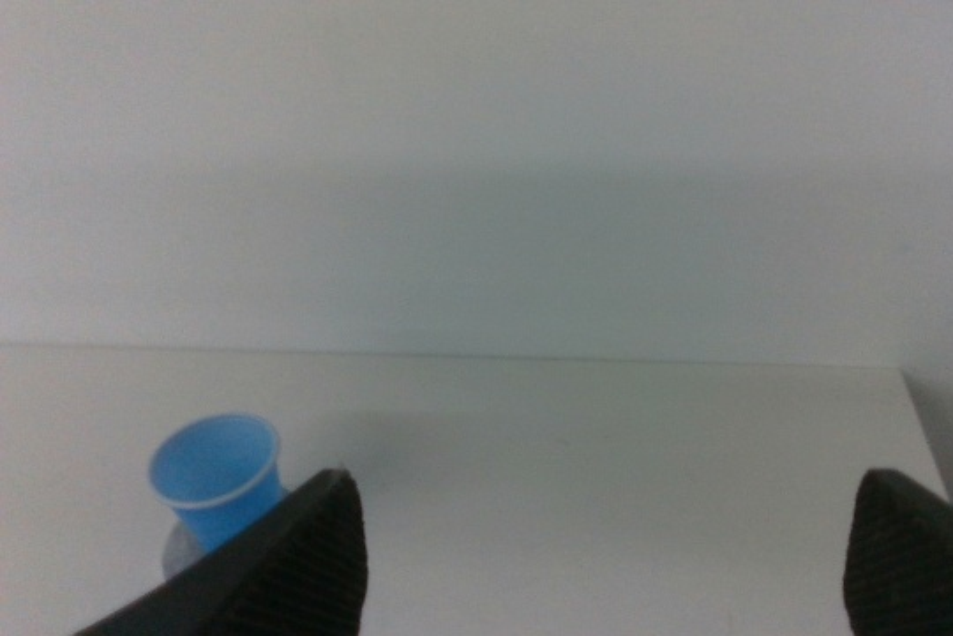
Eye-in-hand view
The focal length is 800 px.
Lateral offset direction of the cup relative to the TCP: left or right?
left
Teleop check — nudging the hand 500 millimetres forward, would it still be short of the cup?
No.
